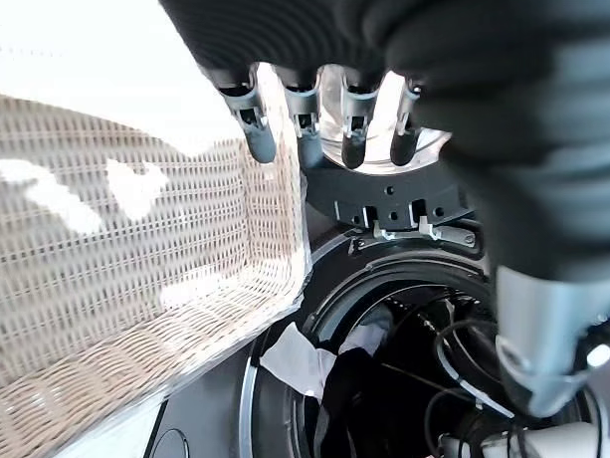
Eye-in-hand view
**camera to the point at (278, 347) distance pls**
44 cm

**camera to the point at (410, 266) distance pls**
40 cm

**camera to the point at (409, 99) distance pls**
11 cm

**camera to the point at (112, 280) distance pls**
27 cm

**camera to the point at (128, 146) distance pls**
28 cm

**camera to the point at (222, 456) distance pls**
43 cm

